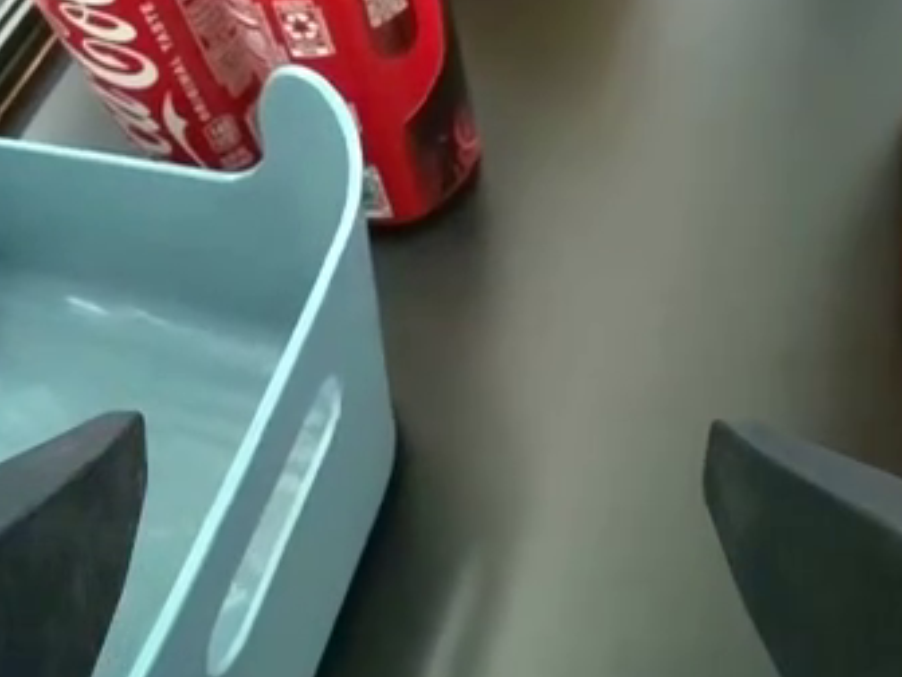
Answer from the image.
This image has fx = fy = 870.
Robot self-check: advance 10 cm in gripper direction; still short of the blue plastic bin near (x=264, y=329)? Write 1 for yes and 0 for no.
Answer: 1
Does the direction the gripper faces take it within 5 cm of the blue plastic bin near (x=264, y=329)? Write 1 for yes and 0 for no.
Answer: 0
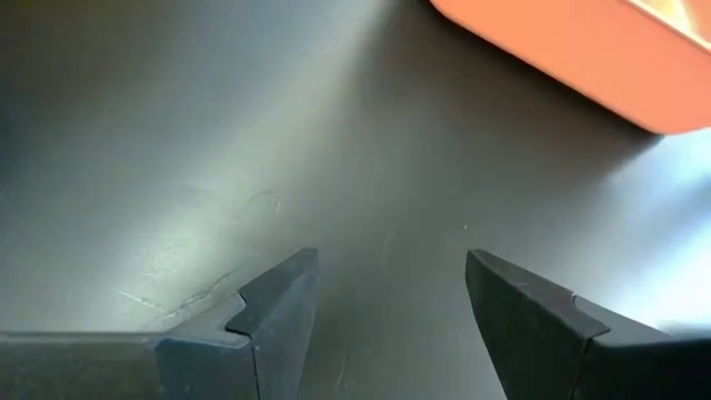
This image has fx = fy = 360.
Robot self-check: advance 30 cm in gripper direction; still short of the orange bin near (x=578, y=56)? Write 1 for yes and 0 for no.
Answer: 0
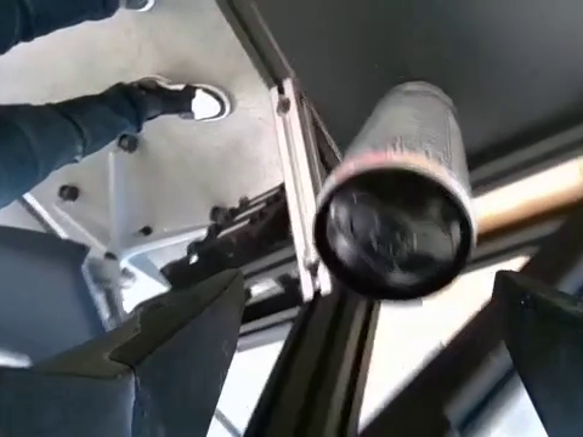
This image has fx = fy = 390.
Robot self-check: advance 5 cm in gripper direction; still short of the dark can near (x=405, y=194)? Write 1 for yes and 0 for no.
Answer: 0
